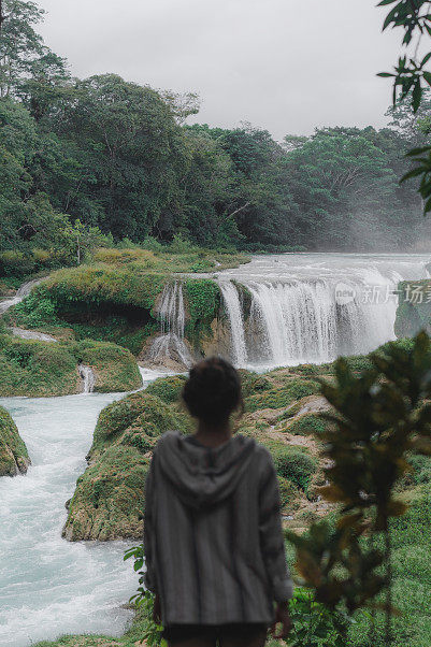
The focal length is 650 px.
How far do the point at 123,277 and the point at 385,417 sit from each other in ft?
54.9

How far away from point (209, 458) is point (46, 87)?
24.2 m

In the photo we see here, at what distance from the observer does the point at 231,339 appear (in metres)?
17.0

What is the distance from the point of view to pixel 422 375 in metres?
1.40

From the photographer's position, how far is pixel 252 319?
672 inches

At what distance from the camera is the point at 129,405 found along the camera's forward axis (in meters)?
8.81

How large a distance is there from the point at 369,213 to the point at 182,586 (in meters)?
37.5

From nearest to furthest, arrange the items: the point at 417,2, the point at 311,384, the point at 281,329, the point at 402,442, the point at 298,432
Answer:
1. the point at 402,442
2. the point at 417,2
3. the point at 298,432
4. the point at 311,384
5. the point at 281,329

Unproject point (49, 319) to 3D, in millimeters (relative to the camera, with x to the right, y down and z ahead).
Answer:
(-4513, -110, 17857)

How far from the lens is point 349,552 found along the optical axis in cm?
146

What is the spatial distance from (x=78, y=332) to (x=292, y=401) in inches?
350

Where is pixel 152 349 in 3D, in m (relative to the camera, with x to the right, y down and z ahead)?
(-1.66, 0.68, 17.21)

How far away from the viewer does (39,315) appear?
58.1 feet

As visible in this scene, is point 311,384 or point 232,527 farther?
point 311,384

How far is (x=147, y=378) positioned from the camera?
1516cm

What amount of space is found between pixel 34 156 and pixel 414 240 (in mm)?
23823

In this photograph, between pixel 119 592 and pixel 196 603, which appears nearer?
pixel 196 603

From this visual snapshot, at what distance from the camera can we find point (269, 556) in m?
1.55

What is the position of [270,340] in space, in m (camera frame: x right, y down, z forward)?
(1.41, 0.42, 16.88)

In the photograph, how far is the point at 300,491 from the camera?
25.0 ft

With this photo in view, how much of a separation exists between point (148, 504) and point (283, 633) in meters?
0.45

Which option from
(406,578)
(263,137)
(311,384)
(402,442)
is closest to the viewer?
(402,442)
